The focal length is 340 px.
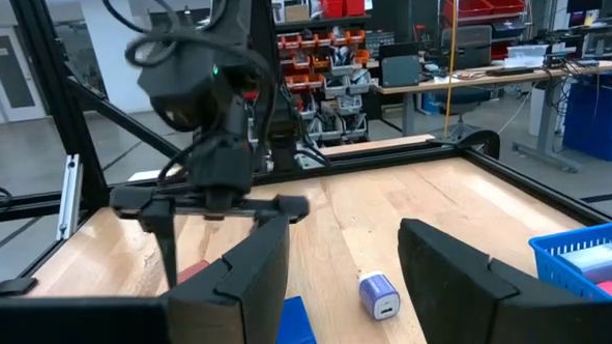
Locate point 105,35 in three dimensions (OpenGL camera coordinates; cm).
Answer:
(-275.2, 186.7, -457.7)

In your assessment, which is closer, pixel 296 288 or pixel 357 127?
pixel 296 288

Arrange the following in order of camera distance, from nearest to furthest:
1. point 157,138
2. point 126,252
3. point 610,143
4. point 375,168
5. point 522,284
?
point 522,284 < point 126,252 < point 157,138 < point 375,168 < point 610,143

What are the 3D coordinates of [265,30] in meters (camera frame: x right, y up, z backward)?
(-0.066, 0.230, -0.544)

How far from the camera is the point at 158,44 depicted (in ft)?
0.953

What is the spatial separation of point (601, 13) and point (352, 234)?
21.328 feet

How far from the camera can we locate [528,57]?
2536mm

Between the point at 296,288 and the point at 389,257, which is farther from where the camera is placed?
the point at 389,257

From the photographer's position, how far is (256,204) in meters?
0.342

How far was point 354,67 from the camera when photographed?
7.192 feet

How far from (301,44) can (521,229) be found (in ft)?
6.412

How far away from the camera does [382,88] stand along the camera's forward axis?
7.155ft

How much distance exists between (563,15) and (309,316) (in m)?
6.228

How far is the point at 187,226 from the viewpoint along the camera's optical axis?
53.4cm

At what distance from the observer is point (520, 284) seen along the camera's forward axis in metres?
0.061

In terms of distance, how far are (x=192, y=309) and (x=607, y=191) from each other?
2.990m

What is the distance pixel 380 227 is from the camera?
47.1 centimetres

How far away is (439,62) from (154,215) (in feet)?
9.717

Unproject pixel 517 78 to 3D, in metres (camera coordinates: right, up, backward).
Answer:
(1.439, 0.639, -2.241)

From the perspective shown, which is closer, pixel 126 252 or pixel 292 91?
pixel 126 252

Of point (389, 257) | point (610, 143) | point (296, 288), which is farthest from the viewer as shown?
point (610, 143)

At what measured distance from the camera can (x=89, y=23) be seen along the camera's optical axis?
14.795ft

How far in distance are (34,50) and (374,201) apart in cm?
59.3
